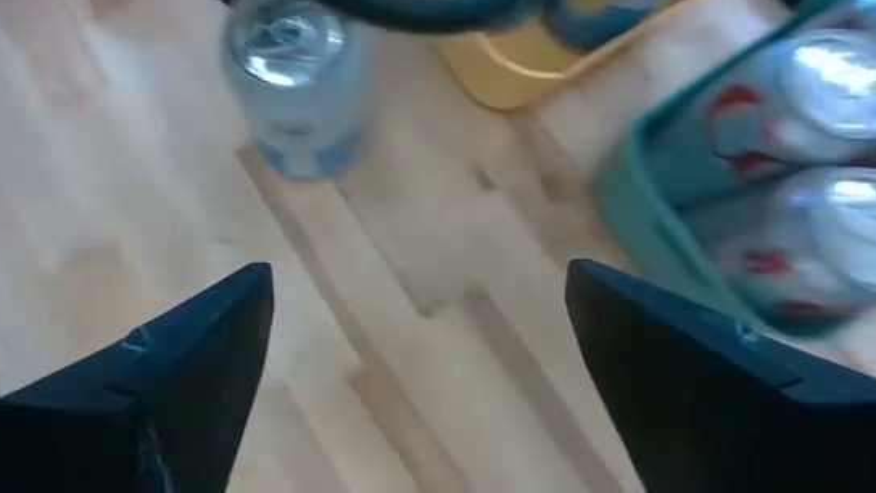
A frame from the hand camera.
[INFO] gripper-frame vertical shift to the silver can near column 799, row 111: up 1.1cm
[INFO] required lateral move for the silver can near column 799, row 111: right
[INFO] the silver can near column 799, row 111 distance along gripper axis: 13.5cm
